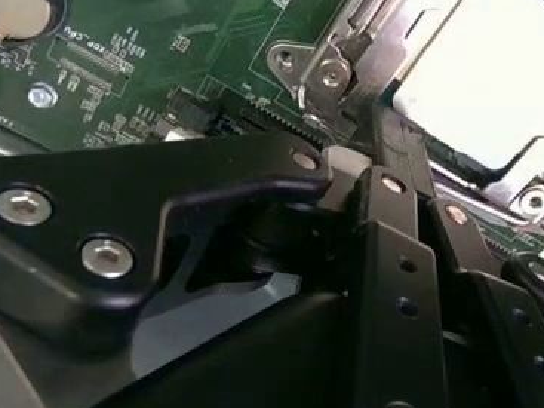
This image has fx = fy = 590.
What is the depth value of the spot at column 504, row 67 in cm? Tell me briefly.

Close to 14.3cm.

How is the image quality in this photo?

The picture is somewhat soft and low in resolution, with a very bright, washed-out area at the upper right.

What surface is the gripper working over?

It is over a green printed circuit board with small electronic components and metal parts.

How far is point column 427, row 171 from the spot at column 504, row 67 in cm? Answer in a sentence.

They're about 3.6cm apart.

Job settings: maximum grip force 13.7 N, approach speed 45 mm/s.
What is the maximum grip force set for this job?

13.7 N

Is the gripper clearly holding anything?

No, I can't see anything clearly held, though its black fingers block part of the view.

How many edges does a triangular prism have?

Nine edges

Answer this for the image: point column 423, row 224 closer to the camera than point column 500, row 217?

Yes.

